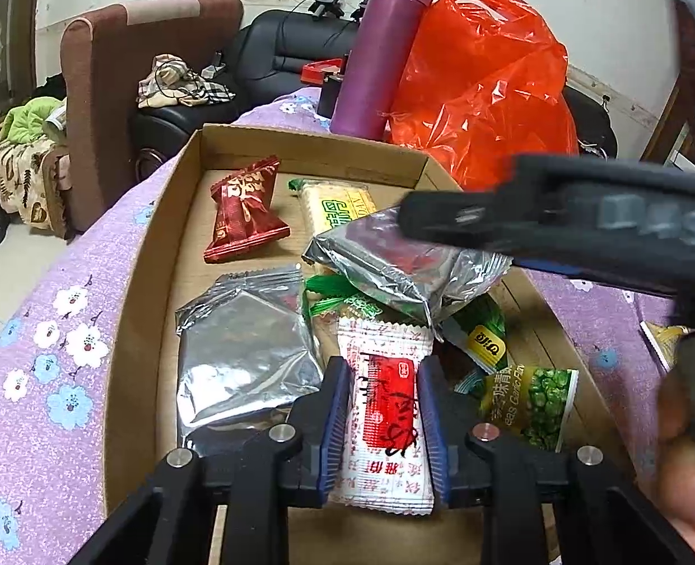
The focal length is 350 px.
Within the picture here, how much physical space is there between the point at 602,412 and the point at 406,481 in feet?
0.36

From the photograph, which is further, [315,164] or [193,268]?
[315,164]

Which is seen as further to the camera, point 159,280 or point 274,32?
point 274,32

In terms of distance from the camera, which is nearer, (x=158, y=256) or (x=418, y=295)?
(x=418, y=295)

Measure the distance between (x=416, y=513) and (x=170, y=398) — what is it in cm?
11.2

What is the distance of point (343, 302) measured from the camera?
15.7cm

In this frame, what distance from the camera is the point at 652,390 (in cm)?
18.1

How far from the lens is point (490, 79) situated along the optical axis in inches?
11.07

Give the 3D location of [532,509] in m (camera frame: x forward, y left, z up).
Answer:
(0.046, -0.032, -0.042)

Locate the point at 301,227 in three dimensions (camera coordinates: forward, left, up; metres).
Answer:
(0.228, 0.031, 0.036)

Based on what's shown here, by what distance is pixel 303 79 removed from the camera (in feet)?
1.69

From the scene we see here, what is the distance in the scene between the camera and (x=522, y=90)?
0.27 meters

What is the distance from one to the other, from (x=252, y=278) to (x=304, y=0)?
177.6 centimetres

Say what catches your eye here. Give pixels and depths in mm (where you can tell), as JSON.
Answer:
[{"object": "flat silver pouch", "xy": [243, 347], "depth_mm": 134}, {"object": "white-and-red sachet", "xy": [386, 403], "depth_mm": 112}, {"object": "purple flowered cloth", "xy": [39, 347]}, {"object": "dark red packet", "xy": [243, 213], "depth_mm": 191}, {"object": "cardboard tray", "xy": [162, 257], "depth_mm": 169}]

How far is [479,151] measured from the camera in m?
0.29

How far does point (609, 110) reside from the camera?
1.27 meters

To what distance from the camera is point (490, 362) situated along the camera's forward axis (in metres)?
0.15

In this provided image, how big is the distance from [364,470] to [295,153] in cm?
24.6
